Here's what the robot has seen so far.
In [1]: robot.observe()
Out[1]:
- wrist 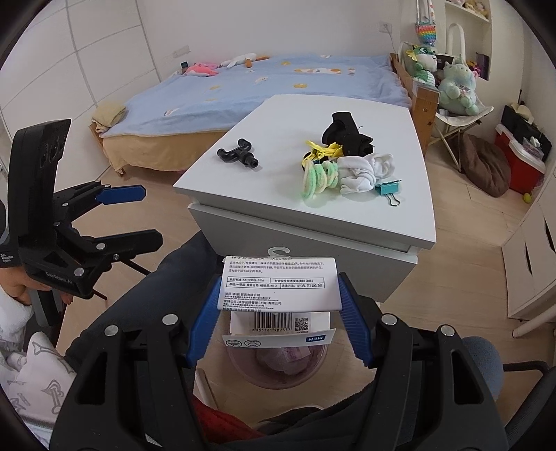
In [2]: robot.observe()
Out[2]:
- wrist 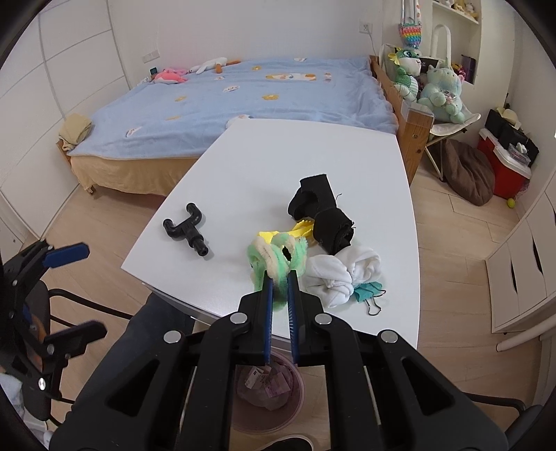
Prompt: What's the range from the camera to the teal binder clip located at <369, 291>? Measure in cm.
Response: 17 centimetres

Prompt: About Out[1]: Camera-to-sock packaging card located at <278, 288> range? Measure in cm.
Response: 11 centimetres

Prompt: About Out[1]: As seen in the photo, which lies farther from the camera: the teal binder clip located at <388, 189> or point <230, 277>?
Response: The teal binder clip located at <388, 189>

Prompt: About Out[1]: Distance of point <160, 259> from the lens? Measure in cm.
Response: 83 centimetres

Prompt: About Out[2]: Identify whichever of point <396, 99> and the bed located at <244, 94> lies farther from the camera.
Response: The bed located at <244, 94>

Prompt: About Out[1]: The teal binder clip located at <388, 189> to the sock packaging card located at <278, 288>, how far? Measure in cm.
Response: 18 centimetres

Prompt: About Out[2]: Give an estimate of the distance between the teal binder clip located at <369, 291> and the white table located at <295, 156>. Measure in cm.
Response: 23 centimetres

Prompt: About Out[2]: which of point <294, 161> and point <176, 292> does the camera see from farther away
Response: Point <294, 161>

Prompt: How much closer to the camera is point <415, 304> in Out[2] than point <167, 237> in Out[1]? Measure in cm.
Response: 74 centimetres

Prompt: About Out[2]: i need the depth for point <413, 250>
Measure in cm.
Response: 20 centimetres

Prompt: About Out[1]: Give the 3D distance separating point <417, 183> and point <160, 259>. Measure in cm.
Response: 94 centimetres

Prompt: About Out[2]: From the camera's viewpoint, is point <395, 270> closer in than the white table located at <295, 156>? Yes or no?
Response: Yes

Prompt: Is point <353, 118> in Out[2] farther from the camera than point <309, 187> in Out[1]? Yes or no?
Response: Yes

